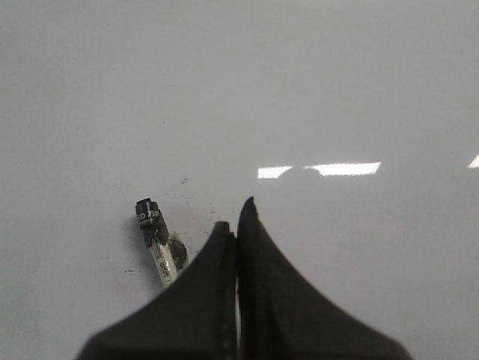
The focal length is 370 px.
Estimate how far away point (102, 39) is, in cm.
36.8
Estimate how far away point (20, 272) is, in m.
0.335
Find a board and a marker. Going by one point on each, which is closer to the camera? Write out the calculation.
Board: pixel (337, 89), depth ≈ 36.9 cm
Marker: pixel (153, 241), depth ≈ 31.9 cm
Comparison: 31.9 < 36.9
Closer to the camera: marker
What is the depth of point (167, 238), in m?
0.328
